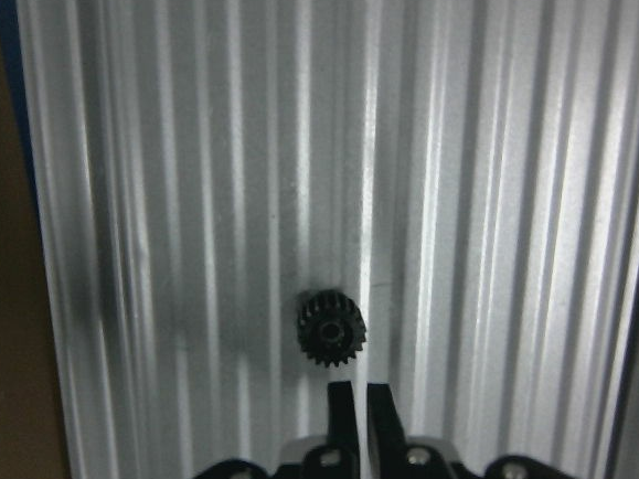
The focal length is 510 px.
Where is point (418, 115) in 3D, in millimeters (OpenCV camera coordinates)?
(30, -37, 154)

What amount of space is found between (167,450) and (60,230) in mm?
83

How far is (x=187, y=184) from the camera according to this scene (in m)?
0.156

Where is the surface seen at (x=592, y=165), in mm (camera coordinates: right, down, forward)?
(85, -23, 159)

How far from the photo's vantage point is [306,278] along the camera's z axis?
0.540ft

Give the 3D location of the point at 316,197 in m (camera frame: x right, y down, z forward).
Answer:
(-0.001, -0.013, 0.158)

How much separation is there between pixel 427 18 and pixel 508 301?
0.093 m

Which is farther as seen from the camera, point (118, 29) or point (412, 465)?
point (118, 29)

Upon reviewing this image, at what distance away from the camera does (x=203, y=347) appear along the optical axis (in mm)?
169

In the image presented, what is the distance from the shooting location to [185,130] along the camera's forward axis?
15.2 centimetres

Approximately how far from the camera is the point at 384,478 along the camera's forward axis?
0.383 feet

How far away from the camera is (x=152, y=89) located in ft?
0.488

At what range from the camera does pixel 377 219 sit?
161 mm

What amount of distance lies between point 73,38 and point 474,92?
0.384ft

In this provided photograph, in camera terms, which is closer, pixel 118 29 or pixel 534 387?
pixel 118 29

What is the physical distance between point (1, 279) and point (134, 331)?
0.143 feet

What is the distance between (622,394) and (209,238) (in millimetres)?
152

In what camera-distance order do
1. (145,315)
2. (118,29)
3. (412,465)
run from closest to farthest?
(412,465) → (118,29) → (145,315)

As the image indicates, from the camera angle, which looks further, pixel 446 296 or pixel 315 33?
pixel 446 296

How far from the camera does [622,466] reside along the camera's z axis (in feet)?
0.613

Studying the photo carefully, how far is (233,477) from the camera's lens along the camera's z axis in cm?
10.5

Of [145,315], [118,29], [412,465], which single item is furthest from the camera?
[145,315]

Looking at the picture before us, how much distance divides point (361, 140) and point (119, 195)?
0.075m
